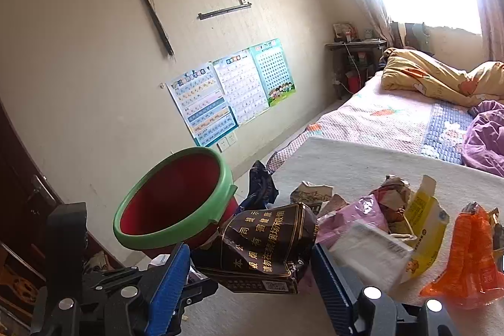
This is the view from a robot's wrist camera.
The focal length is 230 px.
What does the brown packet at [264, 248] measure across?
approximately 5.2 cm

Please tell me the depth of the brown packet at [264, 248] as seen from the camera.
approximately 11.1 cm

